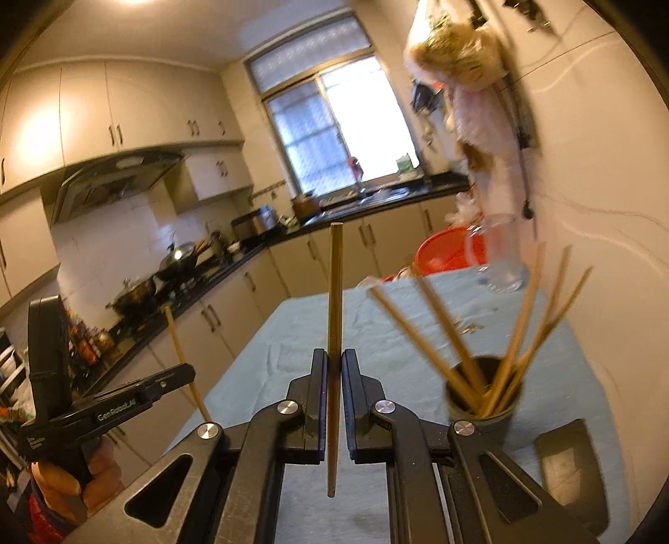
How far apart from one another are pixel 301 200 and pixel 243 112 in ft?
3.552

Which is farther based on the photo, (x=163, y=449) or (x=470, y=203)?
(x=470, y=203)

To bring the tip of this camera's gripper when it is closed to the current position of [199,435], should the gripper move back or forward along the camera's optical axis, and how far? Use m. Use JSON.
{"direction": "back", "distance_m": 0.067}

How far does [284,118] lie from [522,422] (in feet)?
8.295

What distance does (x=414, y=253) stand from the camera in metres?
1.538

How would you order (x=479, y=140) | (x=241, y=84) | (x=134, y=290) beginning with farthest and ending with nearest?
(x=241, y=84), (x=134, y=290), (x=479, y=140)

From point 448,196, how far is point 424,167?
535 millimetres

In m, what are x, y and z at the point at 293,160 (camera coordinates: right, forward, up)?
(-0.324, 2.119, 1.178)

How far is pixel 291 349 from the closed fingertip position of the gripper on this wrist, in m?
0.440

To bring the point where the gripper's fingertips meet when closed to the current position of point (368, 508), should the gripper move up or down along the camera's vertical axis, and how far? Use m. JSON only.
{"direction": "down", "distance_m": 0.201}

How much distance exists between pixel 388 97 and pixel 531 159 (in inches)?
67.05

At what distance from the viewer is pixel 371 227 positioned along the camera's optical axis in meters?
1.542

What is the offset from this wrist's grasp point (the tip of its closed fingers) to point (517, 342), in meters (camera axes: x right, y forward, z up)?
(0.171, 0.055, -0.011)

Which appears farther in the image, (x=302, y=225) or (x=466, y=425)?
(x=302, y=225)

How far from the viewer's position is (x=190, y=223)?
1.799m

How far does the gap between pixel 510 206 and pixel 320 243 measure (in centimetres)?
120.5

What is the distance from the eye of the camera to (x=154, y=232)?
1462 mm

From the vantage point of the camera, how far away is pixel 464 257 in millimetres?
918

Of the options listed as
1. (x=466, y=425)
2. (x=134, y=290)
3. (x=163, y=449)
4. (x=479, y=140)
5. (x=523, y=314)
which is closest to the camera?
(x=466, y=425)

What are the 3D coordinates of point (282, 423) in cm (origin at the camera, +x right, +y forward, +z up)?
(-1.4, 7.1, -4.1)

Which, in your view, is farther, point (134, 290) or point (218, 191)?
point (218, 191)

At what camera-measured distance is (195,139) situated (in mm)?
1418

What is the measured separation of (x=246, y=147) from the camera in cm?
201.5

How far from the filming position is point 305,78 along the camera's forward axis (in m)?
1.691

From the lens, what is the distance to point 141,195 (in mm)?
1357

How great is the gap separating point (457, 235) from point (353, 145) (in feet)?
4.637

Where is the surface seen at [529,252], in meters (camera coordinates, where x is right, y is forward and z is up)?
(0.649, 0.641, 0.122)
